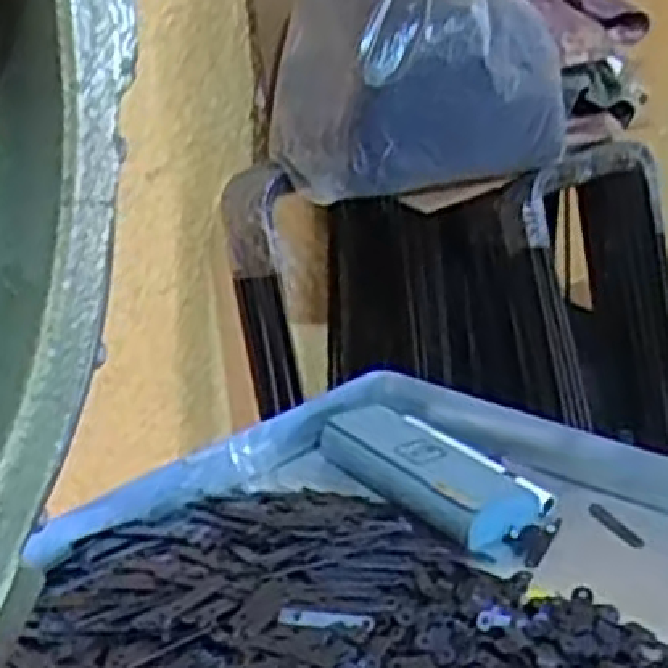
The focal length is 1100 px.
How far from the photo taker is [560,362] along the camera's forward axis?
186.5 centimetres

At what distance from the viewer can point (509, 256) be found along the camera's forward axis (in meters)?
1.667

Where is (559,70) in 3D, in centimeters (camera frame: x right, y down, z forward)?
(30.5, -35.6, 153.7)

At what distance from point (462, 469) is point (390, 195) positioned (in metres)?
0.869

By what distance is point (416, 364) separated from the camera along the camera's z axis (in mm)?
1815

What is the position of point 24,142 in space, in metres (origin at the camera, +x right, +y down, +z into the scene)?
(-0.064, -0.040, 0.230)

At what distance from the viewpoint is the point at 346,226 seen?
1613mm

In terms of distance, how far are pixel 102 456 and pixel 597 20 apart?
99.9cm

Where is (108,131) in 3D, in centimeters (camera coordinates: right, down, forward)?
(-4.5, -4.1, 22.3)

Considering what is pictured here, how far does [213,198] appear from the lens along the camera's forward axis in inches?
62.49

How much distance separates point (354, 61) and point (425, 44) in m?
0.090

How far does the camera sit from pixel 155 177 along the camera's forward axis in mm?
1568

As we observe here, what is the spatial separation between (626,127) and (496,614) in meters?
1.391

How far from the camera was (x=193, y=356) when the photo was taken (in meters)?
1.715

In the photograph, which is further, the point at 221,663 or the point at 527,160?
the point at 527,160

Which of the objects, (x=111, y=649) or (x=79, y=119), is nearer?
(x=79, y=119)

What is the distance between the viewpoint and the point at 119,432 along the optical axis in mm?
1676

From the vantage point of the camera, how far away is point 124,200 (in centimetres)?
159.7

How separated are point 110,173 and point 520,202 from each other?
144.0 centimetres

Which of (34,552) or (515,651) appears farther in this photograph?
(34,552)

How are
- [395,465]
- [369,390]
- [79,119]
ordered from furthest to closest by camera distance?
[369,390], [395,465], [79,119]

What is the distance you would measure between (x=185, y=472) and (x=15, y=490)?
18.99 inches

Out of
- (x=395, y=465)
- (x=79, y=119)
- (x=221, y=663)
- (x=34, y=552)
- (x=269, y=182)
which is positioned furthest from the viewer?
(x=269, y=182)
